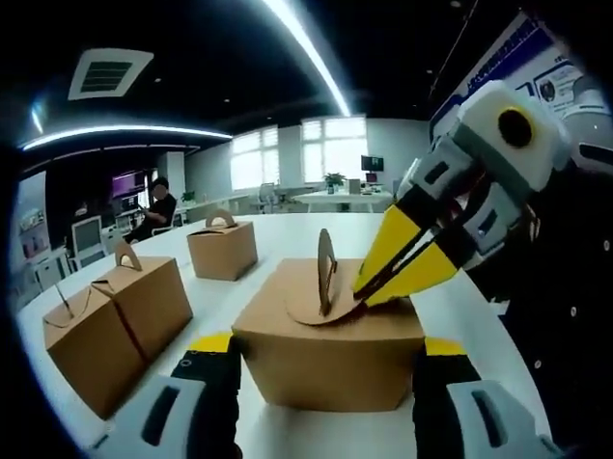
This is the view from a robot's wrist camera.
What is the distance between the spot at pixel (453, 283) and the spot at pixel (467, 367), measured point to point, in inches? 10
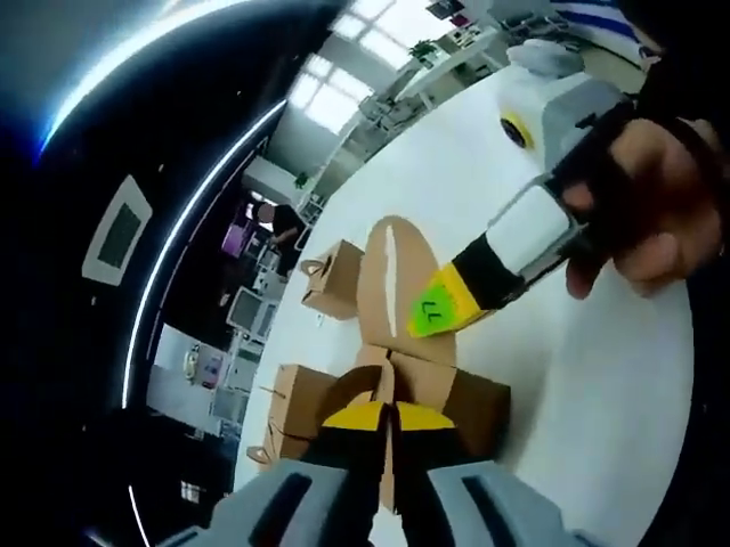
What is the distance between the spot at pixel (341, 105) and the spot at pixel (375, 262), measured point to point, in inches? 212
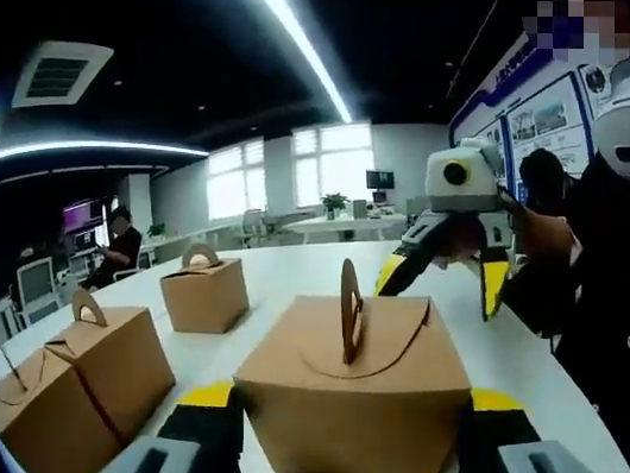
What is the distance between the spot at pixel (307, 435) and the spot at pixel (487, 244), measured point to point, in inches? 8
